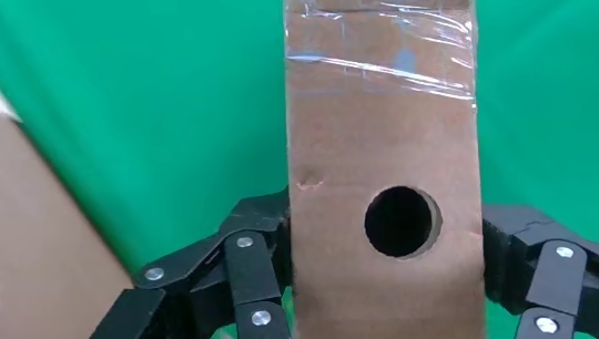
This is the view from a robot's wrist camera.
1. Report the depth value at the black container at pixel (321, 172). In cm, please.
No black container in view, so I can't say.
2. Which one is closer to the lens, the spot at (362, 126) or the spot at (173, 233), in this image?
the spot at (362, 126)
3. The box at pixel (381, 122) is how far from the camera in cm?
13.4cm
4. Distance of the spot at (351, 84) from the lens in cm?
13.5cm
